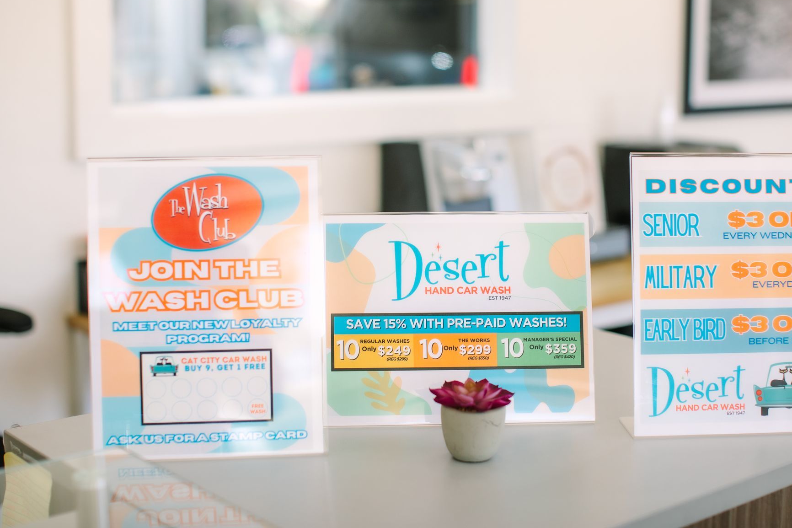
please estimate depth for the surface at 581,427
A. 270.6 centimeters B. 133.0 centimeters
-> B
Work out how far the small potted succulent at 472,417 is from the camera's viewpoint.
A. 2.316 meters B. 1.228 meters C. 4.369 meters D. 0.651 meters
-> B
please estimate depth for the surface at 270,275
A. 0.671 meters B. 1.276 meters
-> B
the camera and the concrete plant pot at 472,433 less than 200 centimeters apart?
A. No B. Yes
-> B
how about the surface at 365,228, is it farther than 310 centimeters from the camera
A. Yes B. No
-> B
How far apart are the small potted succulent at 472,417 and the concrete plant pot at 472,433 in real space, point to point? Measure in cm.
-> 1.7 centimeters
